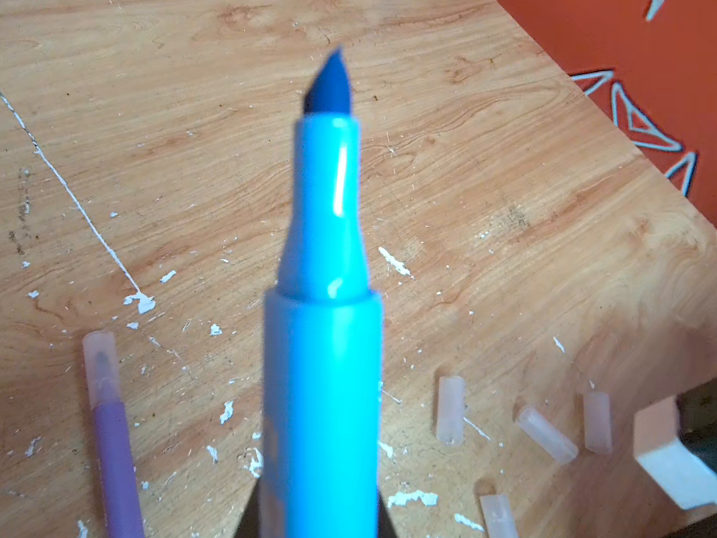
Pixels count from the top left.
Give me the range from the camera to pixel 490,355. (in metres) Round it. 0.32 metres
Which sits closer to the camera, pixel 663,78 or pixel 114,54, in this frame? Pixel 114,54
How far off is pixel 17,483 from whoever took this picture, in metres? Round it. 0.18 metres
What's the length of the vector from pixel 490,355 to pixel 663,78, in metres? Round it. 0.45 metres
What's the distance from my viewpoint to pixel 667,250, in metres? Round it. 0.45 metres
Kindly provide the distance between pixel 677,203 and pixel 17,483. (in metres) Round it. 0.61 metres
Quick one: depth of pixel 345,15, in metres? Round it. 0.43 metres
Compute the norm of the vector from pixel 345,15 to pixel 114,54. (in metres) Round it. 0.24 metres
